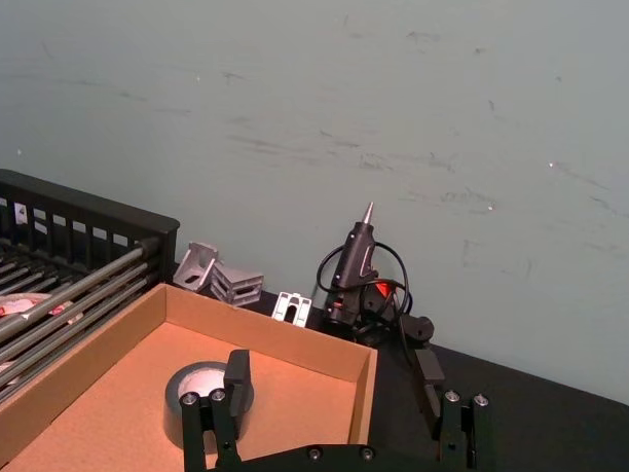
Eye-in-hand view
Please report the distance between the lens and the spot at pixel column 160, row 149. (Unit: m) Estimated at 0.454 m.
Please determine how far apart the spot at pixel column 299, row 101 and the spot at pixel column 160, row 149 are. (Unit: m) They're about 0.171 m apart.
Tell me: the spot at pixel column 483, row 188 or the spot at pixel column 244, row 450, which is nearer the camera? The spot at pixel column 244, row 450 is the nearer one.
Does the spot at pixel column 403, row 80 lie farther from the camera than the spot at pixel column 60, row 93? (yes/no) no
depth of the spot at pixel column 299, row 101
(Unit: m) It's roughly 0.396 m from the lens.
